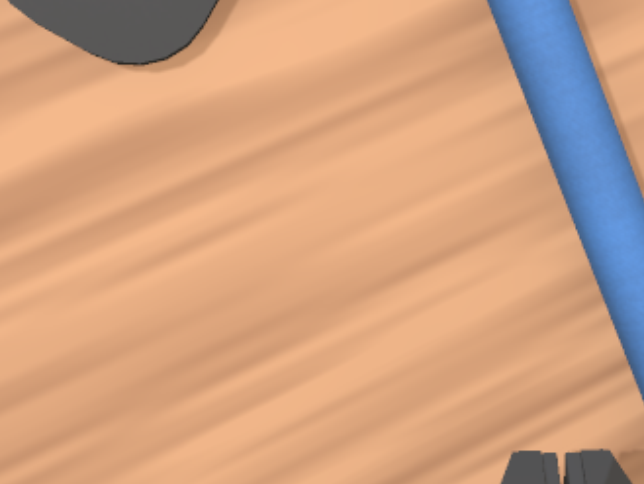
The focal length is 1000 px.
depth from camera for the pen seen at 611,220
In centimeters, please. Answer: About 13.2 cm from the camera.
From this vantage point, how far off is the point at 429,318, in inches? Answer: Close to 5.6 in.
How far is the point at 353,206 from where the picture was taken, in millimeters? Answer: Depth: 139 mm.
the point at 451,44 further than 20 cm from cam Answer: No
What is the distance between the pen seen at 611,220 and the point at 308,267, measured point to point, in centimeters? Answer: Approximately 4.2 cm.
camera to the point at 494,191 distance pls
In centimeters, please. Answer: The depth is 14.1 cm.
